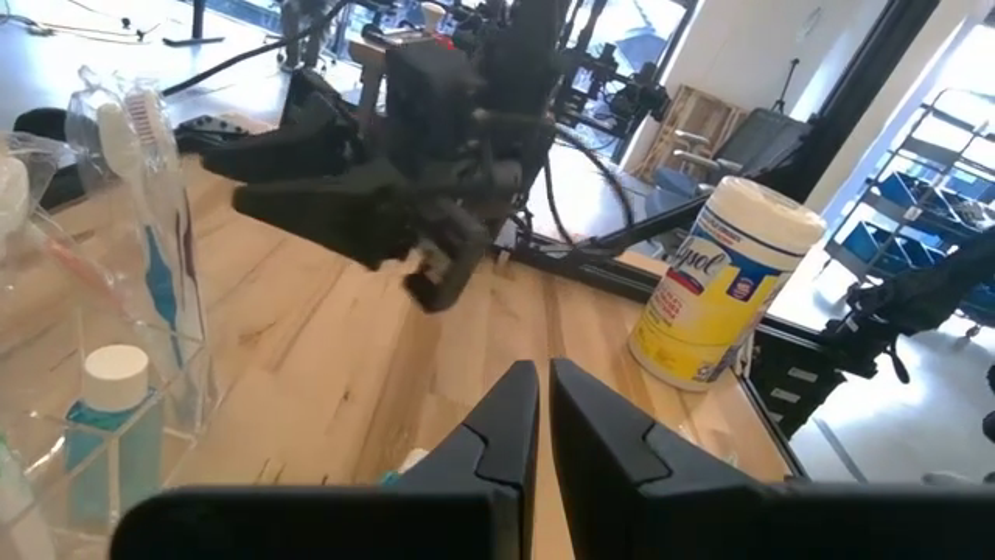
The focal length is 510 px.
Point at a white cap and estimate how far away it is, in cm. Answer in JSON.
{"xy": [115, 364], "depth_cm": 21.7}
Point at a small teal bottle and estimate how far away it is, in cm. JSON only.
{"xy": [115, 395], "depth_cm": 21.3}
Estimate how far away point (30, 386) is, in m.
0.297
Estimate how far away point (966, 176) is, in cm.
384.7
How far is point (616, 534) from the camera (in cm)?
6.5
